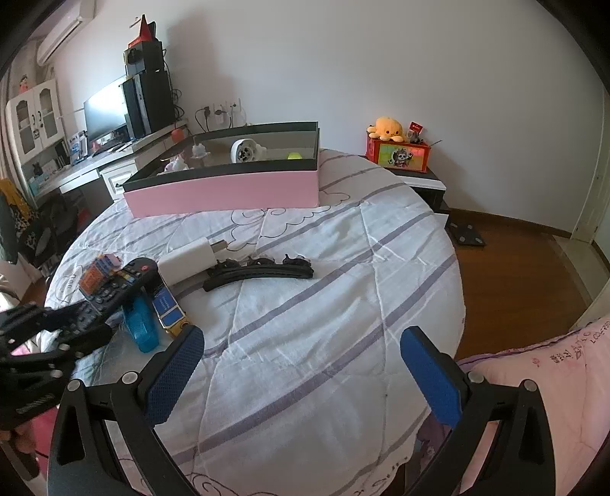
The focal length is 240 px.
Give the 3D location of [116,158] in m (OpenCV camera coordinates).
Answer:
(-0.881, -0.493, 0.787)

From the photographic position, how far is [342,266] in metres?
0.193

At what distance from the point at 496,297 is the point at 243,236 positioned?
4.505 ft

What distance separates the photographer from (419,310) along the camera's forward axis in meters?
0.155

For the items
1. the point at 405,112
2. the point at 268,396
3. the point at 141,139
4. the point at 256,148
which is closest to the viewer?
the point at 268,396

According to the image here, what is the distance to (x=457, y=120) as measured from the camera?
1006 mm

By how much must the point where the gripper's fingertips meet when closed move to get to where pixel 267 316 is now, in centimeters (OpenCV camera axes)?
(-2.4, 0.2, 3.2)

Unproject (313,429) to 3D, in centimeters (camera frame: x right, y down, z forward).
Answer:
(0.7, 9.0, 10.3)

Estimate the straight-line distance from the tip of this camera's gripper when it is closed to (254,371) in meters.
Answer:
0.042

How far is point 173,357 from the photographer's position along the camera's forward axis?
0.255 ft

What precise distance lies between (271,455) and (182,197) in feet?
0.941

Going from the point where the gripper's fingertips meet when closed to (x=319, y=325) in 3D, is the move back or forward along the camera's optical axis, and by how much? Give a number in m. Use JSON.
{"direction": "forward", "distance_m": 0.024}

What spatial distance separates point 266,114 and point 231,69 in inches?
14.34

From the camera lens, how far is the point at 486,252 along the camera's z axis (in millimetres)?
1203

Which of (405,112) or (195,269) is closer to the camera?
(195,269)

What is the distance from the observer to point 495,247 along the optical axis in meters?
1.229

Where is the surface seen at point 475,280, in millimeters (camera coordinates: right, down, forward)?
(981, 107, 1048)

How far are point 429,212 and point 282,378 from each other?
0.247m

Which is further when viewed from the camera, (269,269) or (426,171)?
(426,171)

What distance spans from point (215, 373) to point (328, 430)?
0.250ft

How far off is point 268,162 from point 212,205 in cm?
9.1

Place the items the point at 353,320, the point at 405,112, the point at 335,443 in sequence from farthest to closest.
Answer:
the point at 405,112
the point at 353,320
the point at 335,443

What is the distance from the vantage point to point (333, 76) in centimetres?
96.7

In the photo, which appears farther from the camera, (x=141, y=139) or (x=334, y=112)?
(x=334, y=112)

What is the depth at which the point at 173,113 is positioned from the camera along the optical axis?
41.17 inches

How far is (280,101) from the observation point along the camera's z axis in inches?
42.90

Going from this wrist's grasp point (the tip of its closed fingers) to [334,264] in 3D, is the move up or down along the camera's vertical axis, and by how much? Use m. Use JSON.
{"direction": "up", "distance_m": 0.034}
